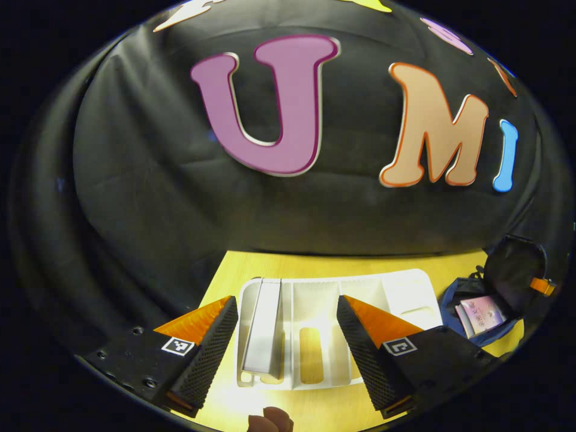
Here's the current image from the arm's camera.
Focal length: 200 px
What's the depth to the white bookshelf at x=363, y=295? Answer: It's 28.8 cm away.
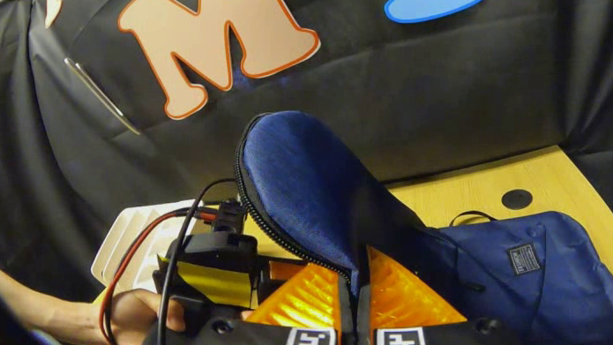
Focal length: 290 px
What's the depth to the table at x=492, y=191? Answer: It's 42.6 cm away.
